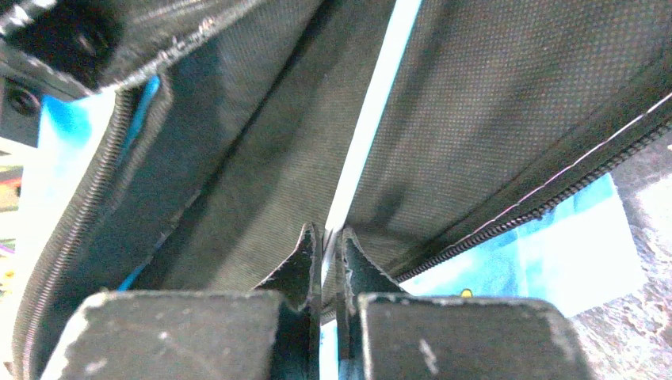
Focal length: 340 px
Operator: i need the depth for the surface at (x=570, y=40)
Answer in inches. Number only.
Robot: 3.8
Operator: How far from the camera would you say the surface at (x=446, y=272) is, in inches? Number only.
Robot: 5.2
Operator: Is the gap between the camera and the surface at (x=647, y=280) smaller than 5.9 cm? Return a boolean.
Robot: false
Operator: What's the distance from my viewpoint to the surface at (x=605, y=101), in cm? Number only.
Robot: 9.3
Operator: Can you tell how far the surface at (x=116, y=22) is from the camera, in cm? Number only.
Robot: 7.9
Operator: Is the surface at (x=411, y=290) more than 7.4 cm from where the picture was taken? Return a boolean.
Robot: true
